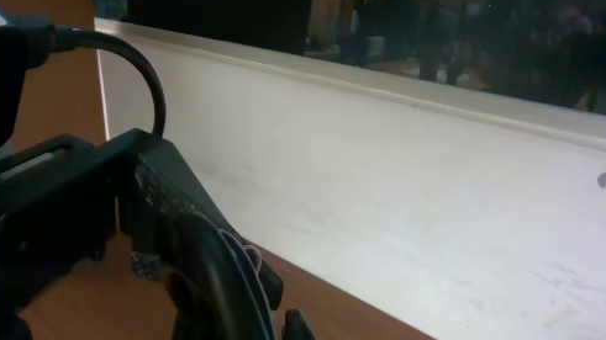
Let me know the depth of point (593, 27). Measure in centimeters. Approx. 52.5 centimeters.
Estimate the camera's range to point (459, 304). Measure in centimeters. Approx. 62.4 centimeters.
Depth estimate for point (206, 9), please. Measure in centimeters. Approx. 89.2 centimeters.
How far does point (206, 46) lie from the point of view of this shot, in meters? Approx. 0.795 meters.
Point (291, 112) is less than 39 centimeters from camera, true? No.
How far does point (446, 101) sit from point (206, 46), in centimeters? Approx. 47.7 centimeters.
